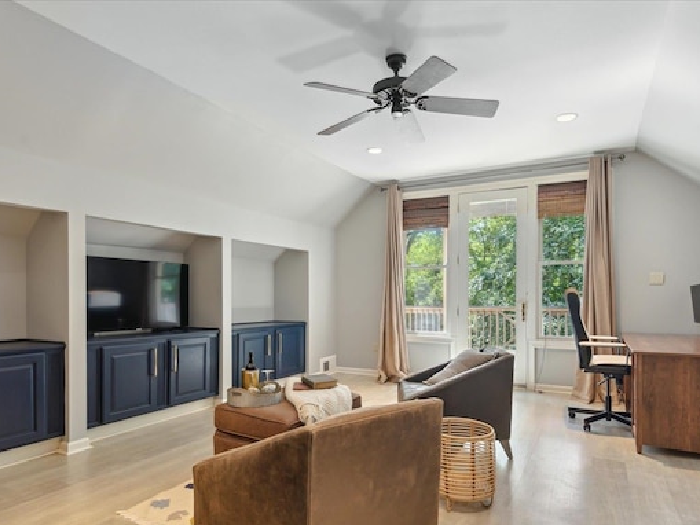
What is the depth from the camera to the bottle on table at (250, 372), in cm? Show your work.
Opposite edges: (250, 351), (250, 388)
True size parallel to the image plane ≈ 25.0 cm
Apparent size = 388 - 351 = 37 px
Focal length ≈ 440 px
Distance = focal length × true size / apparent size = 440 × 25.0 / 37 = 297.3 cm
